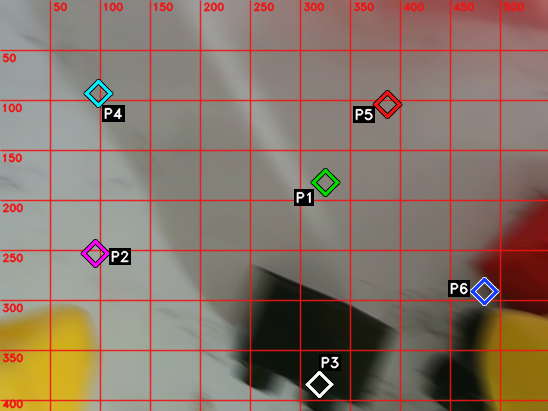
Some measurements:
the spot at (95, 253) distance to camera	0.134 meters
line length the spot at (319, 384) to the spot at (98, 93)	0.096 meters
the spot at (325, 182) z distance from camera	0.143 meters
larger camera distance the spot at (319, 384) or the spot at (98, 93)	the spot at (98, 93)
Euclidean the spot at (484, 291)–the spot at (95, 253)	0.115 meters
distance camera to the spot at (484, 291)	0.149 meters
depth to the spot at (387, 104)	0.147 meters
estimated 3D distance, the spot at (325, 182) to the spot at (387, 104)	0.031 meters
